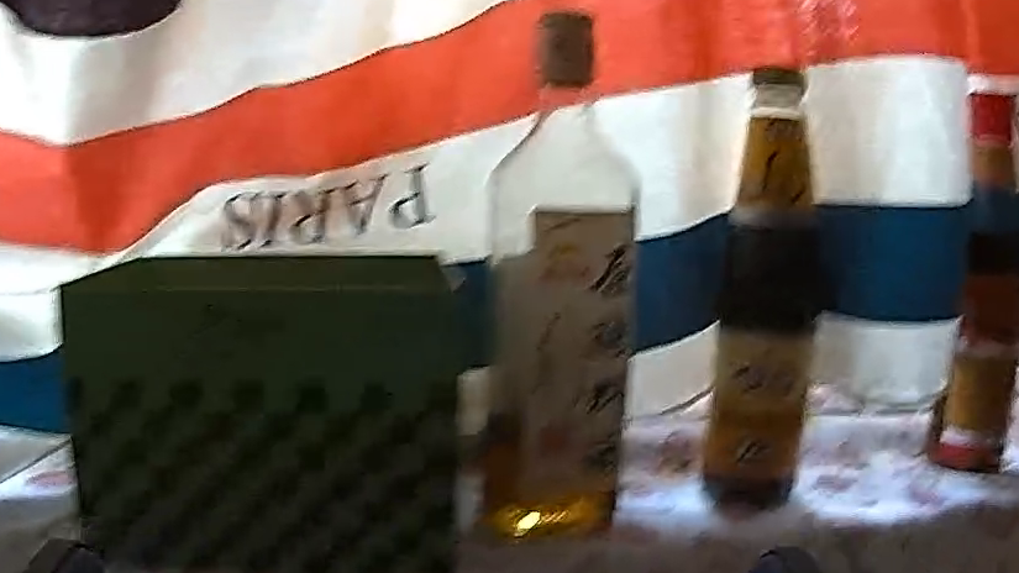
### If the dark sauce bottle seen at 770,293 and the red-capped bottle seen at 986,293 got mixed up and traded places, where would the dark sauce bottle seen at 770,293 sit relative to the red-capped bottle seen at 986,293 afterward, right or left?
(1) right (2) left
1

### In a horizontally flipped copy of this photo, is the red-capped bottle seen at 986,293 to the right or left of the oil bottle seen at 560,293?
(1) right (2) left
2

